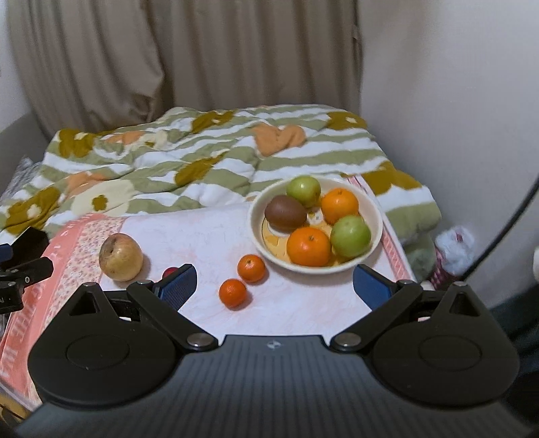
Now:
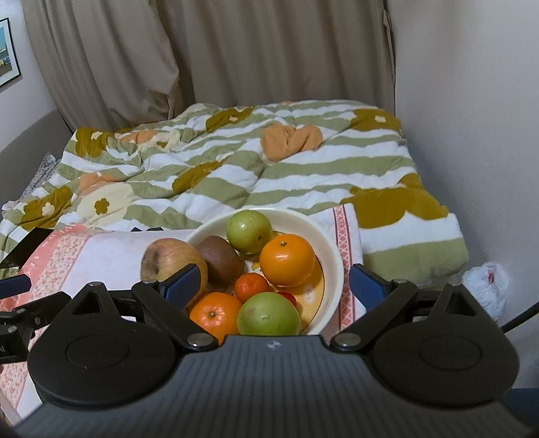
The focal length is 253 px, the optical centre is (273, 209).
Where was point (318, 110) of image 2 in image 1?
[294, 113]
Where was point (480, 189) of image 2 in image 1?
[441, 171]
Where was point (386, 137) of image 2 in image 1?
[359, 134]
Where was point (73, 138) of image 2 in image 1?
[56, 139]
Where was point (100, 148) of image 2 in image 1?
[87, 148]
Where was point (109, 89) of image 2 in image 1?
[90, 91]
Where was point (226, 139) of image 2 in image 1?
[215, 138]
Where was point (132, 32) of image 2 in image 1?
[119, 34]
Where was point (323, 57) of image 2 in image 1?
[296, 66]
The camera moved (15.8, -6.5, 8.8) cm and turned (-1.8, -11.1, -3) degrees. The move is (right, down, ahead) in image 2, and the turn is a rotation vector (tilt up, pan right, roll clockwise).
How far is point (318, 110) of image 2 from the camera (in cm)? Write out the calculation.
Same point in image 1: (294, 113)
Lens distortion: too large to triangulate
Estimated depth ≈ 104.7 cm
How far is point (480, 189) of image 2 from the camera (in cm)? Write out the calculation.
Same point in image 1: (441, 171)
Lens distortion: too large to triangulate
Estimated depth ≈ 51.7 cm
